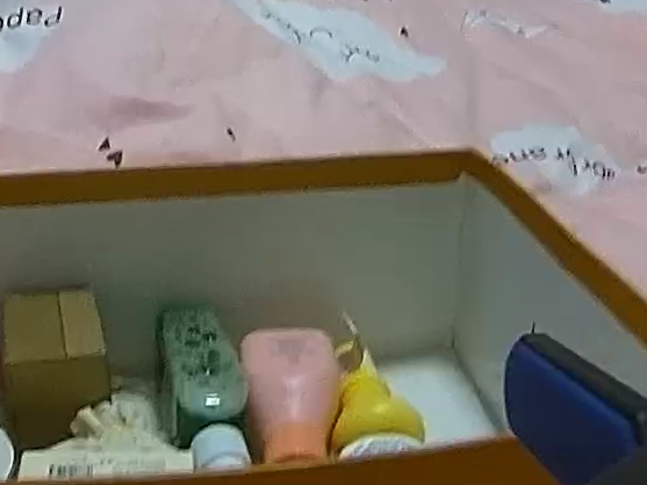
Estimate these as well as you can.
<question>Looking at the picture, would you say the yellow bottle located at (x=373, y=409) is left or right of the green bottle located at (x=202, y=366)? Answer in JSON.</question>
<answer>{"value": "right"}</answer>
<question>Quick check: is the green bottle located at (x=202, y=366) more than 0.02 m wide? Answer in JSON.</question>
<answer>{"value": true}</answer>
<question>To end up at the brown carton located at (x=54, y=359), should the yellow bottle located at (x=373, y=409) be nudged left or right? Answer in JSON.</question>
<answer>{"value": "left"}</answer>
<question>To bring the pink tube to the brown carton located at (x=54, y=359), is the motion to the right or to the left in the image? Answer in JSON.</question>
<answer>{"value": "left"}</answer>
